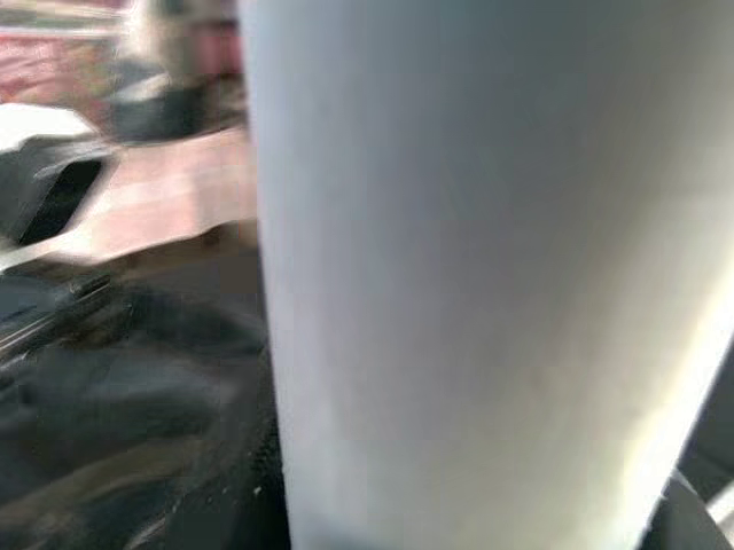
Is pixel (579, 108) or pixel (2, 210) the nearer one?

pixel (579, 108)

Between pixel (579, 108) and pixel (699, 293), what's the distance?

2.5cm

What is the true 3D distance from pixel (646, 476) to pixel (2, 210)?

19.2cm

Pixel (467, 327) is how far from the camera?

5.0cm

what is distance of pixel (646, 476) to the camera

6.2cm

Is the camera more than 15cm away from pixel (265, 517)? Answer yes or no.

no

